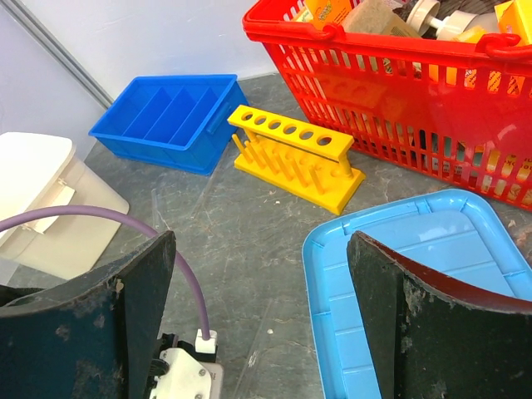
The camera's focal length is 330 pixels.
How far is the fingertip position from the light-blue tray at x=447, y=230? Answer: Roughly 34.0 cm.
